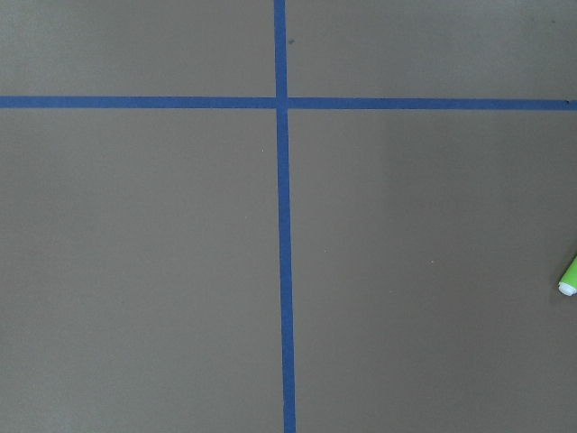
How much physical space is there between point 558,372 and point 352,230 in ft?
0.751

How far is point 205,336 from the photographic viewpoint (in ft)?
1.161

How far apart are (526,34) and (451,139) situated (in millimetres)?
127

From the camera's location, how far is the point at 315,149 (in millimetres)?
370

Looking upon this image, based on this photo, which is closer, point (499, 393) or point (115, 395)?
point (115, 395)

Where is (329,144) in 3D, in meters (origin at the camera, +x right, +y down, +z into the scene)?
(0.036, -0.065, 0.371)

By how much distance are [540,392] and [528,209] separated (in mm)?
166

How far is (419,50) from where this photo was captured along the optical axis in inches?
15.06

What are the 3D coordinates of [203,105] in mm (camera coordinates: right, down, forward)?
(-74, -97, 363)

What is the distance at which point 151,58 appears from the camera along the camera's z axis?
0.361 m

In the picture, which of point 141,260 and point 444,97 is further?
point 444,97

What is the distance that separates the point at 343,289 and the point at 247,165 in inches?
5.39

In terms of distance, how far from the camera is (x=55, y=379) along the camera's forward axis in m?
0.342

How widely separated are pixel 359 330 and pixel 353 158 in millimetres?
152

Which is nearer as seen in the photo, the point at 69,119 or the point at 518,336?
the point at 69,119

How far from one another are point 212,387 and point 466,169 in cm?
29.5

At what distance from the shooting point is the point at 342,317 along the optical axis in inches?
14.35

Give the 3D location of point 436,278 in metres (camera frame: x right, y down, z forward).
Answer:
(0.132, 0.054, 0.373)

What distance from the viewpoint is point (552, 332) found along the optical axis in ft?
1.246

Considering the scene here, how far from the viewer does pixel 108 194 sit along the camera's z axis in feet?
1.158

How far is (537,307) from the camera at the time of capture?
1.246 feet
